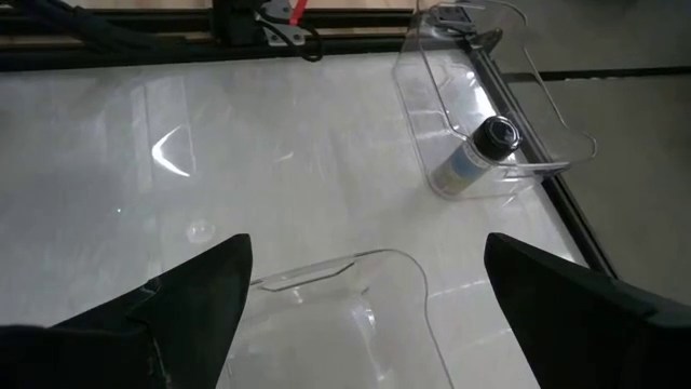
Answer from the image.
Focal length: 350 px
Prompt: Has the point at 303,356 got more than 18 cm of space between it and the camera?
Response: Yes

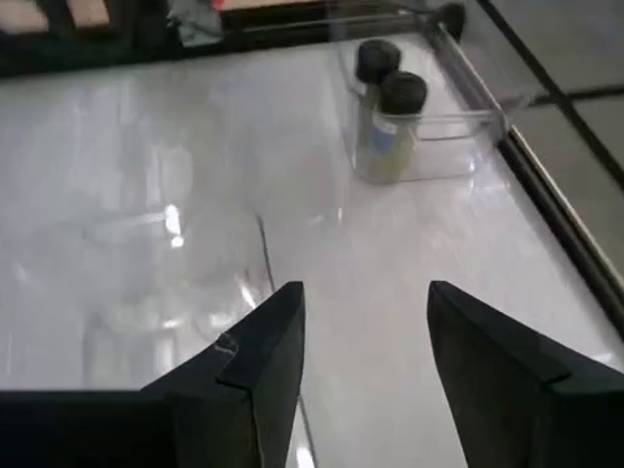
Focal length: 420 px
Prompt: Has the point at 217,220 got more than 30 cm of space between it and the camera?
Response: Yes

